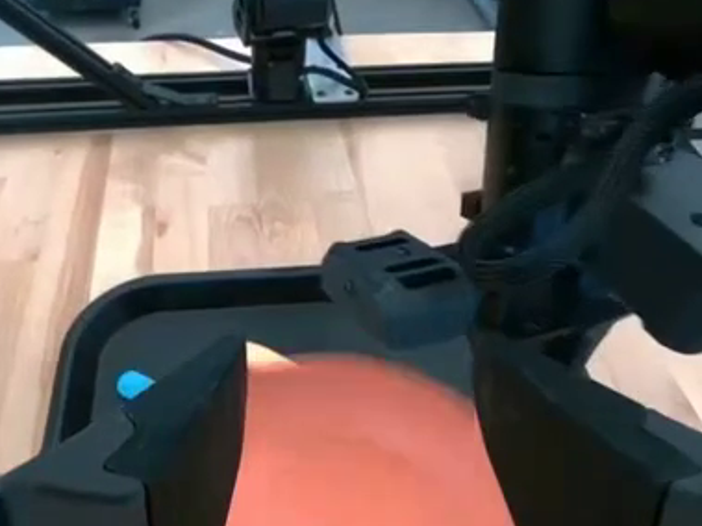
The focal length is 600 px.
Input: The spot at 310,154 — depth? No need to be exact.
Output: ~58 cm
Input: What's the depth of the spot at 449,267 in this frame? No need to be exact.
Output: ~21 cm
Input: Camera-to-spot at 67,219 range? No need to be exact.
Output: ~50 cm
Input: I'm trying to tell which is farther from the camera, the spot at 152,341 or the spot at 504,63.
Output: the spot at 152,341
